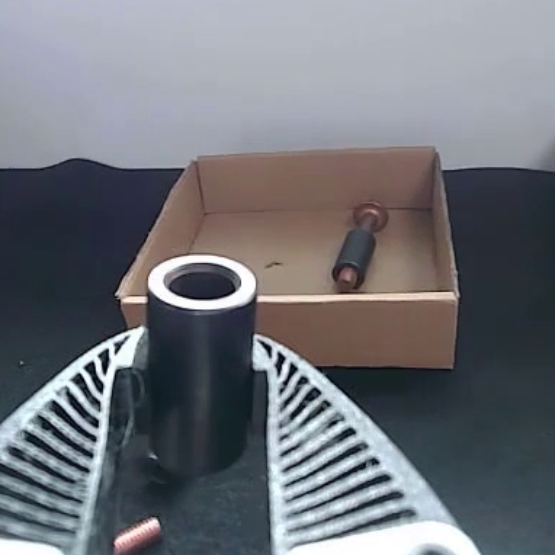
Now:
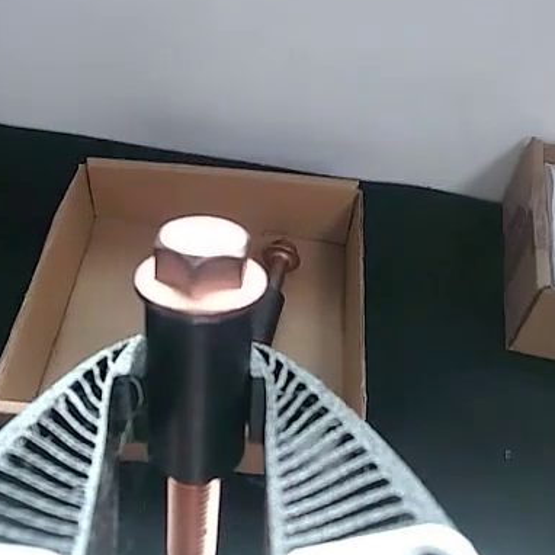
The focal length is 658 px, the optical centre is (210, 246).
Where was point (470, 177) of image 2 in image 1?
[545, 150]
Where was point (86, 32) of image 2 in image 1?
[194, 67]
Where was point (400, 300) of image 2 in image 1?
[489, 242]
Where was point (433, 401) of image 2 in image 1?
[531, 306]
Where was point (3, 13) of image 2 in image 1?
[130, 63]
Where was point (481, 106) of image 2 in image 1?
[540, 74]
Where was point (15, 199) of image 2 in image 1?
[137, 210]
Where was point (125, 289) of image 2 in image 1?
[233, 254]
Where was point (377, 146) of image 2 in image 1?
[451, 131]
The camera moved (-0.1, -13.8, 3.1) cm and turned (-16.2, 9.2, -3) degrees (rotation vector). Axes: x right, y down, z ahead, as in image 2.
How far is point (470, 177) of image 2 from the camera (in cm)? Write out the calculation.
Match in image 1: (545, 150)
Lens distortion: small
With the camera's turn undone = (545, 150) rotated by (16.2, -9.2, 3) degrees = (450, -24)
Shift in y = -24 − 177 = -201 px
Pixels from centre = -24 − 246 = -270 px
Depth = (focal length × move down − pixels from centre × move ahead) / shift = (658 × (-13.8) − (-270) × 3.1) / (-201) = (-9080.4 − (-837)) / (-201) = -8243.4 / (-201) = 41.0 cm
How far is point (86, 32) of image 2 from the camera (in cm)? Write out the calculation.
Match in image 1: (194, 67)
Lens distortion: small
With the camera's turn undone = (194, 67) rotated by (16.2, -9.2, 3) degrees = (93, -165)
Shift in y = -165 − 32 = -197 px
Pixels from centre = -165 − 246 = -411 px
Depth = (focal length × move down − pixels from centre × move ahead) / shift = (658 × (-13.8) − (-411) × 3.1) / (-197) = (-9080.4 − (-1274.1)) / (-197) = -7806.3 / (-197) = 39.6 cm
